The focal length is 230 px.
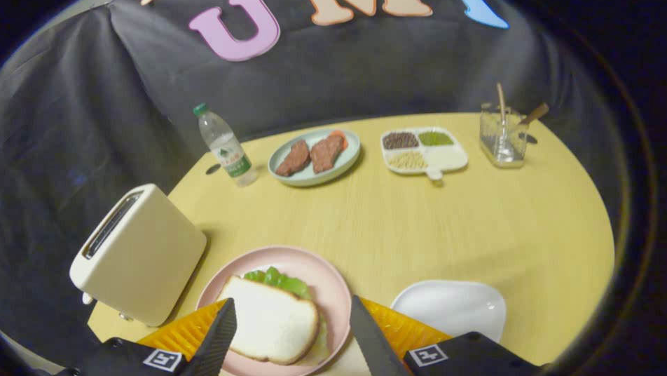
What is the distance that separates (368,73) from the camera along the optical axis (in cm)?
58.7

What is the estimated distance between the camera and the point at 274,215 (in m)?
0.405

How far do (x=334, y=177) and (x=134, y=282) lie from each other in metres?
0.407

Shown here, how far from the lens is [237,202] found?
1.538 ft

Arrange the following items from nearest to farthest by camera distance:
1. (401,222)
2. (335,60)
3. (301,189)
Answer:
(401,222)
(301,189)
(335,60)

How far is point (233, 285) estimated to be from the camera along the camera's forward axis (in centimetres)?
24.9

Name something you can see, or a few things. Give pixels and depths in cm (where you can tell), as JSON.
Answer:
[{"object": "glass cup", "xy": [502, 134]}, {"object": "white tray", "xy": [455, 306], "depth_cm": 20.1}, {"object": "cream toaster", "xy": [139, 252], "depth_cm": 22.7}, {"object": "pale green plate", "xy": [317, 178], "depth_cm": 42.3}, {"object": "clear plastic water bottle", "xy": [223, 144]}, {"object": "pink plate", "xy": [325, 280], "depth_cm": 26.4}]

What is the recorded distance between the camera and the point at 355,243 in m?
0.316

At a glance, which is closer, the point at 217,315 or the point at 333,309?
the point at 217,315

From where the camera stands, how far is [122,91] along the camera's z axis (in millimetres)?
529

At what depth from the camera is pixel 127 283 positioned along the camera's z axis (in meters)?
0.193

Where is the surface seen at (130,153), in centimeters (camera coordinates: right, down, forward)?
(-74.5, -18.0, 60.7)

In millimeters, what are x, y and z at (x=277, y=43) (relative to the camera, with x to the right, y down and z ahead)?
(-134, -494, 531)

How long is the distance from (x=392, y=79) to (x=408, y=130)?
0.742 ft

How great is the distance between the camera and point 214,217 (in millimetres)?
448

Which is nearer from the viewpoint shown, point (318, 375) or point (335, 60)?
point (318, 375)

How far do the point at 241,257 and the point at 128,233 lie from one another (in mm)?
176

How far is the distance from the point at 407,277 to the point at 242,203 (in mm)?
368
